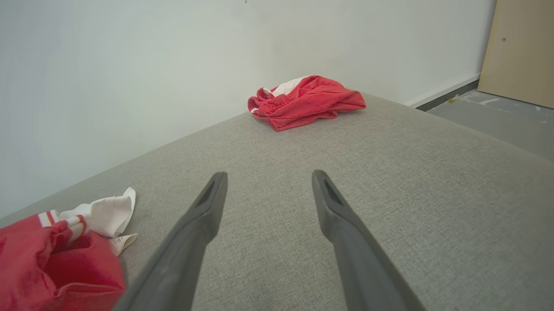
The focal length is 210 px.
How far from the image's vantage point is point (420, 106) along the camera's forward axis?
2.689 feet

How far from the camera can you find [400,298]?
5.3cm

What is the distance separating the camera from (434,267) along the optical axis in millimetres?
140

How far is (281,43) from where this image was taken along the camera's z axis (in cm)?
57.5

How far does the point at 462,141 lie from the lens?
23.2 cm

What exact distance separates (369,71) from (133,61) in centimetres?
68.2

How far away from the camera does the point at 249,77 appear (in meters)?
0.589

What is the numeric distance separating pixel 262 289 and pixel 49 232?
0.165 m

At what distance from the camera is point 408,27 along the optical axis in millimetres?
662

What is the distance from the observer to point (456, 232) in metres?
0.156

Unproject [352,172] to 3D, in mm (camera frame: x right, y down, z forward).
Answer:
(81, 0, 224)

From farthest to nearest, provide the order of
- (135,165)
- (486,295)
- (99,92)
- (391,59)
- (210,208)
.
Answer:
(391,59) > (99,92) > (135,165) > (486,295) > (210,208)

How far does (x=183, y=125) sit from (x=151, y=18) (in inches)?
9.96

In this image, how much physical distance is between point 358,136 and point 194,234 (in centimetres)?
24.8

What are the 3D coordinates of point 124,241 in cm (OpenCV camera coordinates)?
(-15.7, 7.2, 21.2)

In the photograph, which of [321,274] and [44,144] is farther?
[44,144]

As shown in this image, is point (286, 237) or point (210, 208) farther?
point (286, 237)
